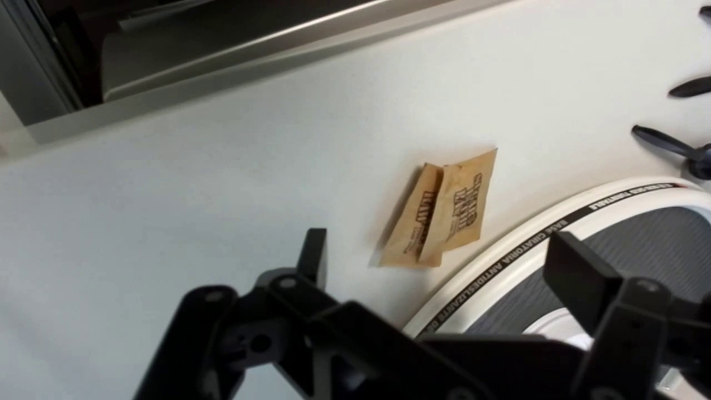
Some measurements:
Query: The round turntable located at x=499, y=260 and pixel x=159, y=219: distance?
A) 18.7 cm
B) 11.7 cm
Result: A
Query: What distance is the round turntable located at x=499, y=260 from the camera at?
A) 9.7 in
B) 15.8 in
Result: A
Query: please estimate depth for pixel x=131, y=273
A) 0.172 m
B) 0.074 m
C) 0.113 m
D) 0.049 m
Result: A
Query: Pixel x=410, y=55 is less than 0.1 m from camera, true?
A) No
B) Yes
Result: A
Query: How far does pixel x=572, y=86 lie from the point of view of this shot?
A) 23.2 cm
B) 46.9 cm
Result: A
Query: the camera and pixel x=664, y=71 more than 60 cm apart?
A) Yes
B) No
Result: B
